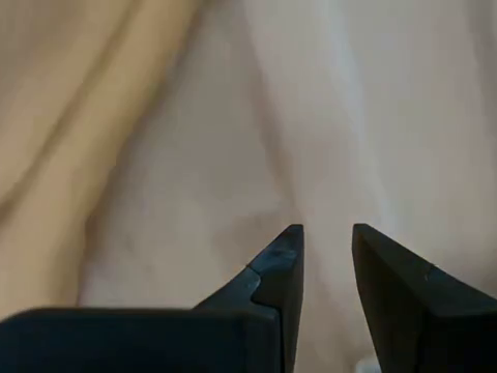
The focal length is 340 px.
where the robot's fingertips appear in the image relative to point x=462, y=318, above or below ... above
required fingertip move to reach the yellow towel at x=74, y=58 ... 100 mm left, 57 mm up and 45 mm forward
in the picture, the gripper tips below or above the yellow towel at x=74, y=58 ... below
